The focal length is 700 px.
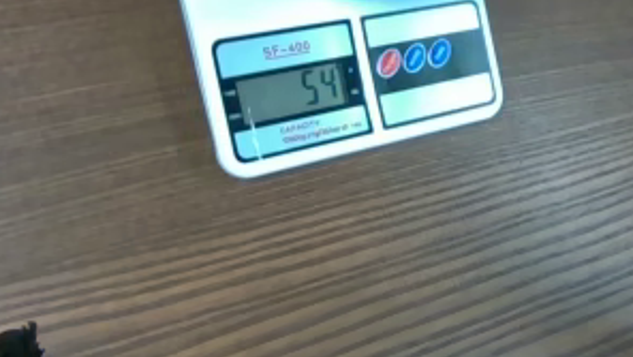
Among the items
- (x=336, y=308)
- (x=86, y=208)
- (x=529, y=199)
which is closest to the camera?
(x=86, y=208)

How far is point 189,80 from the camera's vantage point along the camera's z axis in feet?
1.05

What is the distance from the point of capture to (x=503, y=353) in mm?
355

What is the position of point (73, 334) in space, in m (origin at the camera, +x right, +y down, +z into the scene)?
(-0.097, 0.063, 0.297)

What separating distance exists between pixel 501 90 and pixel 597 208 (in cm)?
9.4

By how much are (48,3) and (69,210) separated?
90 mm

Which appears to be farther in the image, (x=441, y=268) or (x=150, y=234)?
(x=441, y=268)

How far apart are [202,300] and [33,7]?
0.477 ft

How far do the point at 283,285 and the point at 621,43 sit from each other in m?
0.25

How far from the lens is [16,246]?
294 millimetres

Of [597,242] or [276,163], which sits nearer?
[276,163]

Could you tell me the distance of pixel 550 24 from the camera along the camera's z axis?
0.39 meters

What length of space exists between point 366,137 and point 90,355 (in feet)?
0.49

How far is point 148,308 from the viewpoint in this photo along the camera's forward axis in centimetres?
30.7

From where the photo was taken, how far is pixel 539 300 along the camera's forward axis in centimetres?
36.5

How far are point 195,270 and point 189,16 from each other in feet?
0.36

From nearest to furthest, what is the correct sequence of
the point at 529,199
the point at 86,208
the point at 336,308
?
the point at 86,208
the point at 336,308
the point at 529,199

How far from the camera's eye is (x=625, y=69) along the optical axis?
1.313 ft

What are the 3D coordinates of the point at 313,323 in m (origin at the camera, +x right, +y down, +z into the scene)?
(0.000, 0.066, 0.327)

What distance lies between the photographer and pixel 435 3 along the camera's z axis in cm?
33.9

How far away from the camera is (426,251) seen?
13.71 inches

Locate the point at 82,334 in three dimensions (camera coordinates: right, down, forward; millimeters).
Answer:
(-94, 63, 298)

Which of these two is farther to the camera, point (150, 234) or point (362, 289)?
point (362, 289)
